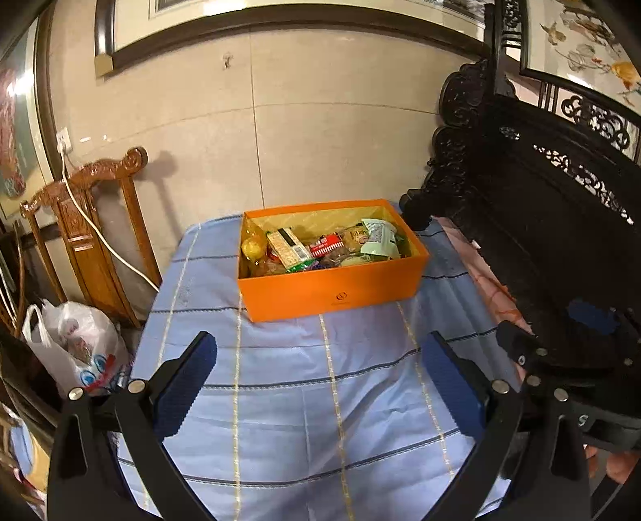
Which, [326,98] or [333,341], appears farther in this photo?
[326,98]

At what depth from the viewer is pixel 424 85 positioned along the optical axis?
0.49m

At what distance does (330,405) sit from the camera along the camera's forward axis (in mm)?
338

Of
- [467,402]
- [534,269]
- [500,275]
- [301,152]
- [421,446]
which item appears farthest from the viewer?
[301,152]

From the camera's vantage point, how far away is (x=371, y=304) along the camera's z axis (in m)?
0.49

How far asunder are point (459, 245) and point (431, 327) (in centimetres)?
29.1

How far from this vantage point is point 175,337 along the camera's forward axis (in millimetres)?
411

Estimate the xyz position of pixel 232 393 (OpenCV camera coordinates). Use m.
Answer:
(-0.140, 0.213, 0.343)

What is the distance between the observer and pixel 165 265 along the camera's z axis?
786mm

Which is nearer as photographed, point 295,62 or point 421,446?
point 421,446

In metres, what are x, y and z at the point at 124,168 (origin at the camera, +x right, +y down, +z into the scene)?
(-0.449, -0.214, 0.417)

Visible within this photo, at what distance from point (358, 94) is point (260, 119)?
0.805 feet

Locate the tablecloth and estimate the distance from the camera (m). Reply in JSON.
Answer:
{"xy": [306, 383], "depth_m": 0.366}

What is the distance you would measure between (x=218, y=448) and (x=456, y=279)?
0.58 m

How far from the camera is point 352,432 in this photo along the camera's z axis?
303mm

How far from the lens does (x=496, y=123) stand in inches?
16.86

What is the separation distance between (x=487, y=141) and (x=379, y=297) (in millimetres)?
483

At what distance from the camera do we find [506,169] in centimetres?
44.0
